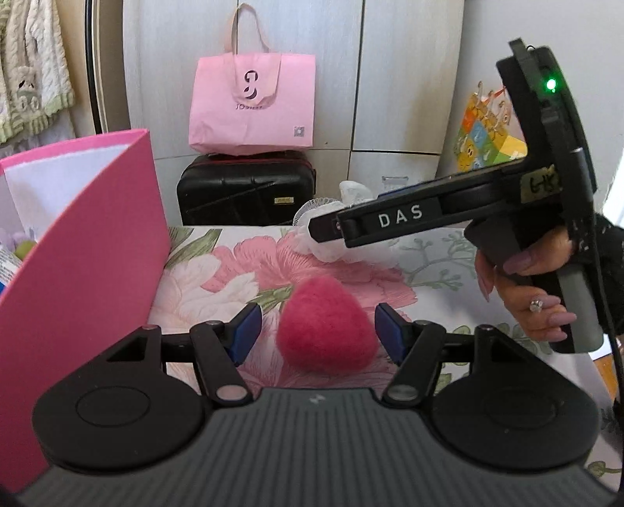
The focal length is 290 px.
is the red fuzzy pompom thinner than 3.1 cm across
True or false?
False

